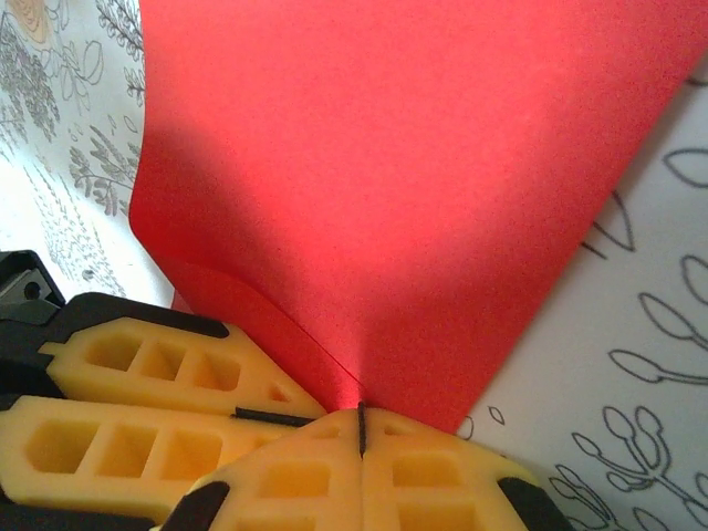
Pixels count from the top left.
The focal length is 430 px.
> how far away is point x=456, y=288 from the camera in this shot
62 mm
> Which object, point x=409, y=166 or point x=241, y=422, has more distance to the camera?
Point x=241, y=422
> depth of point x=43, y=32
135 mm
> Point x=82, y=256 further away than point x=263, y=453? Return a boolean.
True
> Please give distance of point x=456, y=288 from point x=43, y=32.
155 mm
